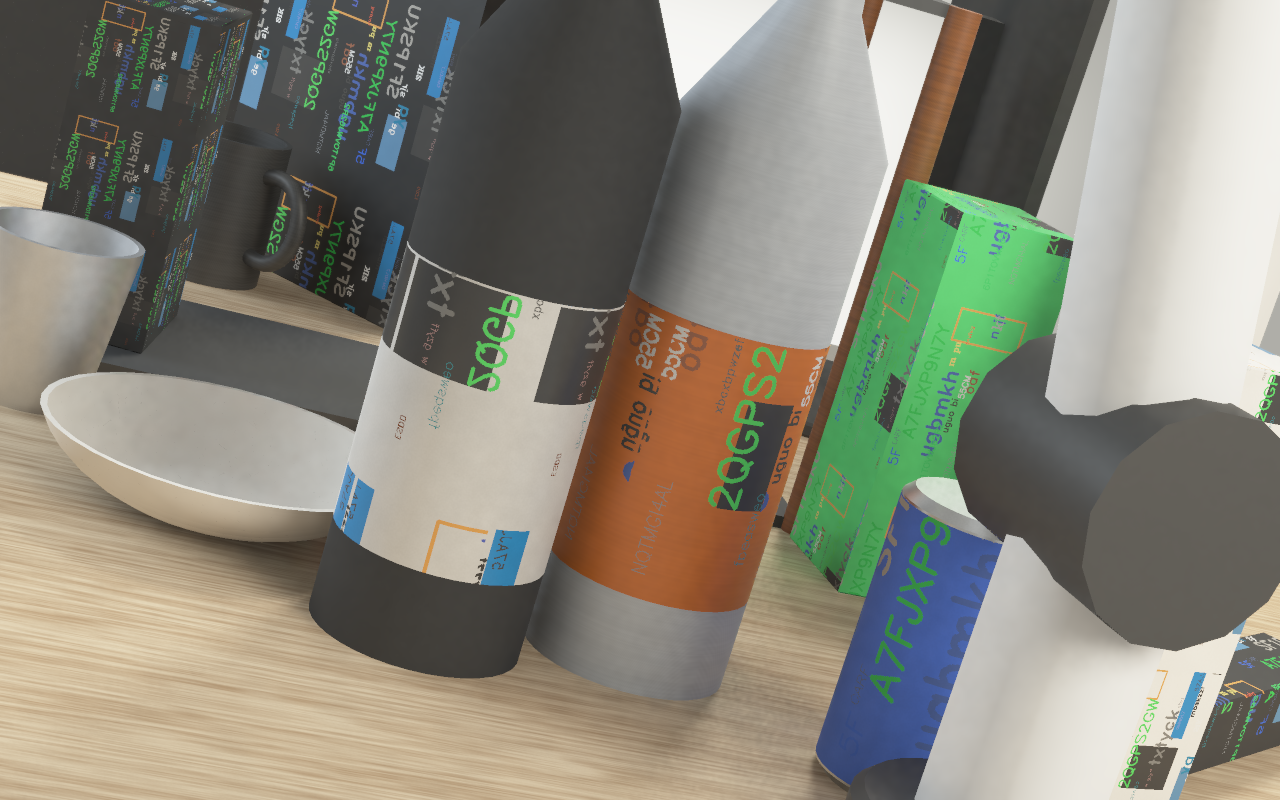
What's the camera depth reading for the mug at x=246, y=211, in inches?
Answer:
54.0 inches
Compared with the cup at x=57, y=298, is the surface at x=798, y=494 closer to the camera?
Answer:
no
Depth ordering question: the surface at x=29, y=654 in front of the box at x=147, y=138 relative to the camera?
Answer:
yes
What is the distance between the camera and the surface at x=271, y=340, in inches?
Answer:
50.1 inches
What is the distance between the camera and the surface at x=6, y=339, in inches?
Answer:
40.9 inches
Estimate how far from the lens the surface at x=1007, y=641 is. [inches]
Answer:
30.6 inches
Could you estimate how far the surface at x=176, y=313 is from the camera, in inches?
Answer:
49.5 inches
